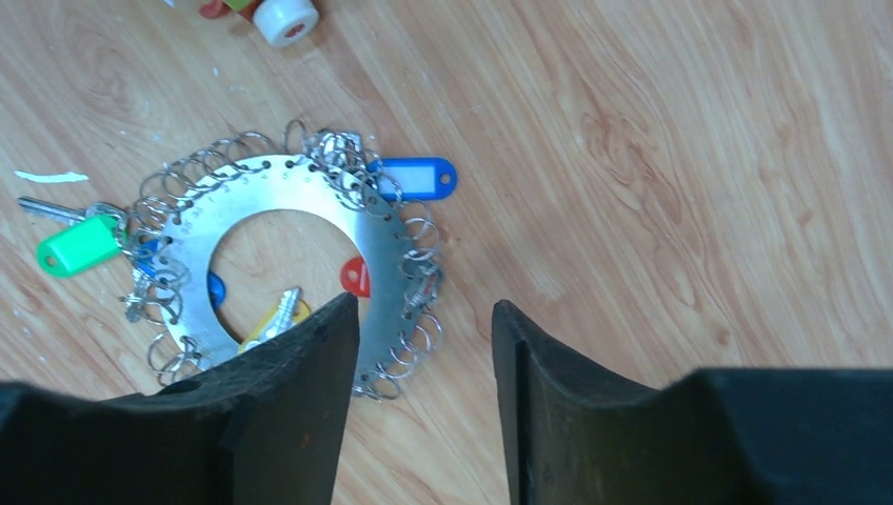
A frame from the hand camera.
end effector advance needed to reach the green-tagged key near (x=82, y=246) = 0.067 m
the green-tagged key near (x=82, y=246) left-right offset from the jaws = Left by 0.181 m
